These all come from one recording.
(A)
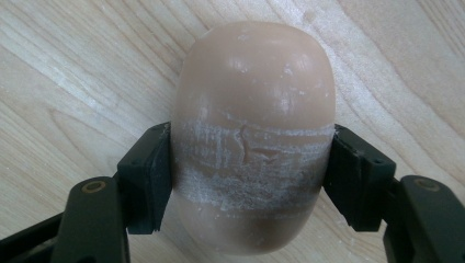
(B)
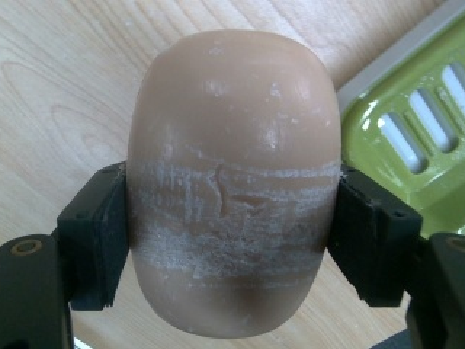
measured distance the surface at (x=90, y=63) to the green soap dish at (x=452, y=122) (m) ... 0.19
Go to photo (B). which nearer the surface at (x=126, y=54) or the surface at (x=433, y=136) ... surface at (x=126, y=54)
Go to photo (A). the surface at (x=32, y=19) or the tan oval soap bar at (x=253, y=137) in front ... tan oval soap bar at (x=253, y=137)
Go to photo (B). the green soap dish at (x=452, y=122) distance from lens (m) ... 0.17
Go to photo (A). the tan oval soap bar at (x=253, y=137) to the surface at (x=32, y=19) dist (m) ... 0.10
